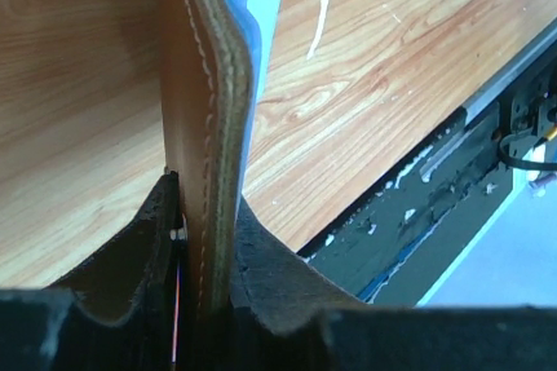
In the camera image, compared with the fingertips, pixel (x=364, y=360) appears lower.
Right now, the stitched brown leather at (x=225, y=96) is 71 mm from the gripper tips.
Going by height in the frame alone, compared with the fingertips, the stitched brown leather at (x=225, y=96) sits higher.
